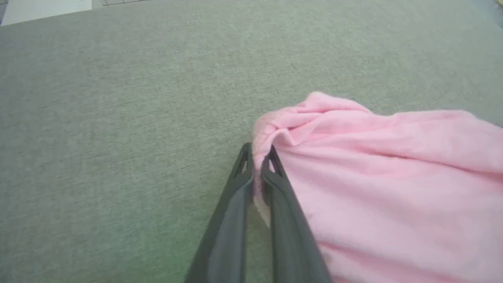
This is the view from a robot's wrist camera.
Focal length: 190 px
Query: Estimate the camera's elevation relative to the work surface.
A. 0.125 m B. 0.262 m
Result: A.
